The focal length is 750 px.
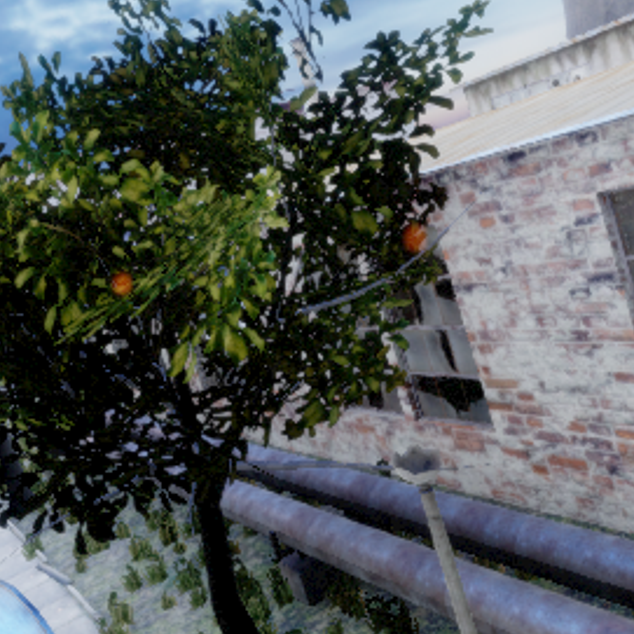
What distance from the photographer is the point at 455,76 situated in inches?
177

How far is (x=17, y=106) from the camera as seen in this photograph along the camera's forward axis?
5.62 meters

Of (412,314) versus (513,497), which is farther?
(412,314)

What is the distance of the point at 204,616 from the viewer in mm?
10737

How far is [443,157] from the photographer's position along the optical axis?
11.1 m

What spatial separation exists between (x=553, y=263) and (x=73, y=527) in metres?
11.3

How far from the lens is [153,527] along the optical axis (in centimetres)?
1423

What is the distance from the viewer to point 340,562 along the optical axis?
9.07 metres

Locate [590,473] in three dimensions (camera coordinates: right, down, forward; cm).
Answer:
(343, 195, 1014)

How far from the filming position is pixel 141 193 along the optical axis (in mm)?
4791

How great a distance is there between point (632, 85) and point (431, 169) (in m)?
2.81

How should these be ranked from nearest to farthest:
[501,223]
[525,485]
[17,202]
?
[17,202], [501,223], [525,485]

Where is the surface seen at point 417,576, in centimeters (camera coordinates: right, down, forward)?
(97, 260, 796)

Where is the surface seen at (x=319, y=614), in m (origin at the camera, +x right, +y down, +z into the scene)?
(-0.03, 3.79, 10.04)

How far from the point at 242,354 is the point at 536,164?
5.35 meters

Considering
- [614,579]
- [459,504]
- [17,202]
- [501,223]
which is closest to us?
[17,202]

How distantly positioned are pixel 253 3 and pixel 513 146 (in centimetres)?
521

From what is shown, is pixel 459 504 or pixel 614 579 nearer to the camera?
pixel 614 579

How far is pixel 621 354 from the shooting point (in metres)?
9.13

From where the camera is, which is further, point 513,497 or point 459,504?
point 513,497

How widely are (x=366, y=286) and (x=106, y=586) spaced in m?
8.86

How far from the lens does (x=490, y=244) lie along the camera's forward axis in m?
10.1

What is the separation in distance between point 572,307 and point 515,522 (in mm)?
2738
